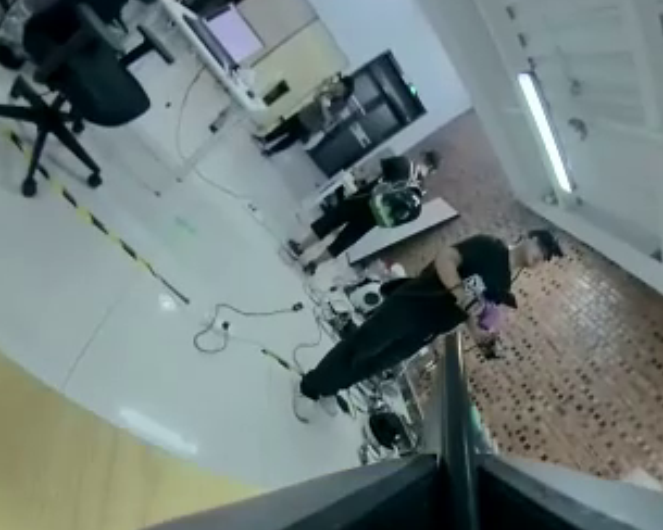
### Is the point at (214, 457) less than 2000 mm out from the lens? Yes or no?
Yes.

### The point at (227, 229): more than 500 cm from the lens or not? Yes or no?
No.

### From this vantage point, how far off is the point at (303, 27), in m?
4.585 m.

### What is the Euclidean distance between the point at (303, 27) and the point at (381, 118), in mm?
3564 mm.

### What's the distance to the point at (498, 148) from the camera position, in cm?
345.6 cm.

